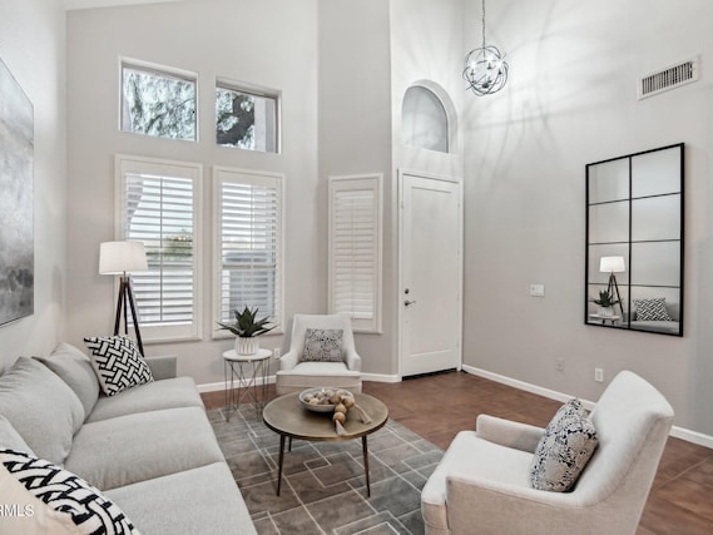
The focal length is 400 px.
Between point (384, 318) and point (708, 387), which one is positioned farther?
point (384, 318)

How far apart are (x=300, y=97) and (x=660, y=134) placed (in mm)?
3537

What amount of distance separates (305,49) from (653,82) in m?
3.50

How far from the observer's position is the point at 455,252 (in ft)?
16.5

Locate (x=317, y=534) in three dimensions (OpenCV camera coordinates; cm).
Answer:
(-19, 130, 192)

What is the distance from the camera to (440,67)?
491 cm

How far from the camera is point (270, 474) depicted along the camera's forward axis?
248cm

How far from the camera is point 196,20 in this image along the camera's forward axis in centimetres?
406

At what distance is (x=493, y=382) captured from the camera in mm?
4594

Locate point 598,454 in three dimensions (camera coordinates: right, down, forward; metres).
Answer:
(0.90, 0.70, 1.51)

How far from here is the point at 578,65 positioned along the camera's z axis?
389 centimetres

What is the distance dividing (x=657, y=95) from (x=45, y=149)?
4799 mm

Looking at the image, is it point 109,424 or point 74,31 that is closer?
point 109,424

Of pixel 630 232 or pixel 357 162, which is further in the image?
pixel 357 162

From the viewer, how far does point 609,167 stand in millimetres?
3603

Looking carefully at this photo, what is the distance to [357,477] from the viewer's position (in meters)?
2.43

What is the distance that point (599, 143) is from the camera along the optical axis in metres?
3.70

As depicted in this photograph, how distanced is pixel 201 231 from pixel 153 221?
1.48ft

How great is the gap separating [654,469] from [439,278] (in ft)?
11.7

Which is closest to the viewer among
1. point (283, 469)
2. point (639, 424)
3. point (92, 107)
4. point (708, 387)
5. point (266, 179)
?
point (639, 424)

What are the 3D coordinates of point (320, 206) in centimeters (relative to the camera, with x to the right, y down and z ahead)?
(-44, -74, 473)

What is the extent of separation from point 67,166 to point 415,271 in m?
3.65

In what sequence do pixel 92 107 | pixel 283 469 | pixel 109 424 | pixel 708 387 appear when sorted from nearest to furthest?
pixel 109 424 → pixel 283 469 → pixel 708 387 → pixel 92 107
